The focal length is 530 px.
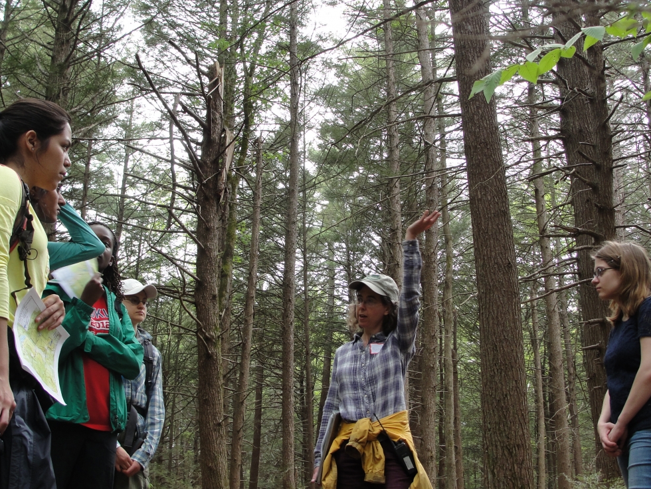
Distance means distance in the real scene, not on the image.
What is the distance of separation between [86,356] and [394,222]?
921 centimetres

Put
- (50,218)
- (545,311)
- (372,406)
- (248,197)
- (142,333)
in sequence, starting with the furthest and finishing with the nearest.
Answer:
(545,311) → (248,197) → (142,333) → (372,406) → (50,218)

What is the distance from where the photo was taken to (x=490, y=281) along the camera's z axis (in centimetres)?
424

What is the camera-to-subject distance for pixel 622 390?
112 inches

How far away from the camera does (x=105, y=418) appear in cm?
281

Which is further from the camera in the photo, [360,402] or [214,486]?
[214,486]

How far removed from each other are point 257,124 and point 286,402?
6888 mm

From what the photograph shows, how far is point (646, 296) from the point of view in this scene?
9.44 ft

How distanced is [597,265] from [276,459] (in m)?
20.5

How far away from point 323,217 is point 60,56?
15.1 metres

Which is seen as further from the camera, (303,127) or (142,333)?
(303,127)

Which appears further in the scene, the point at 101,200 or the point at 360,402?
the point at 101,200

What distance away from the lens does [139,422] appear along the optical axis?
3.71 metres

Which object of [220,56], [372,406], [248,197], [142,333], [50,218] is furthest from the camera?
[248,197]

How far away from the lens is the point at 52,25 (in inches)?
278

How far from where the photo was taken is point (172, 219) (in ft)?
16.8

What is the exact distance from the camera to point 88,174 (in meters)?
10.7

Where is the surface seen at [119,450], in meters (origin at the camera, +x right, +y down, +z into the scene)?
(-1.33, 1.32, 3.44)

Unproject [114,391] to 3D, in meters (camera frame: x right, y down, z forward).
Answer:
(-1.15, 0.80, 2.90)

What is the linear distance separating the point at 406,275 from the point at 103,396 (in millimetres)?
1861

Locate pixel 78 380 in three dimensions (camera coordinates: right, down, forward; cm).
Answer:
(-131, 71, 279)

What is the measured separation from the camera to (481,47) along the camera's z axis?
14.8ft

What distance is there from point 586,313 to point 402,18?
433cm
